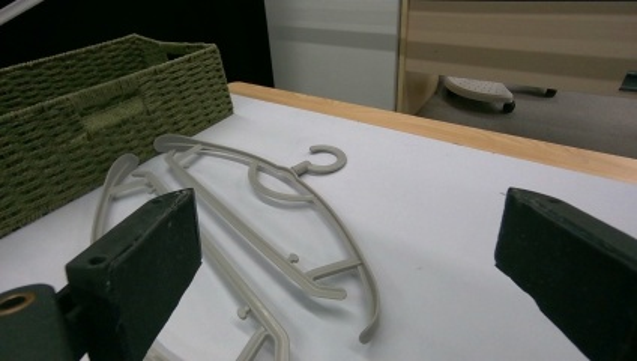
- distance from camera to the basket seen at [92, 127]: 41.0 centimetres
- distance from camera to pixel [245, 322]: 26.0 centimetres
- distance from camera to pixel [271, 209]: 36.7 centimetres
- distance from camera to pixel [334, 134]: 48.9 centimetres
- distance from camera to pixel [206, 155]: 47.5 centimetres
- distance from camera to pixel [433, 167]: 40.1 centimetres
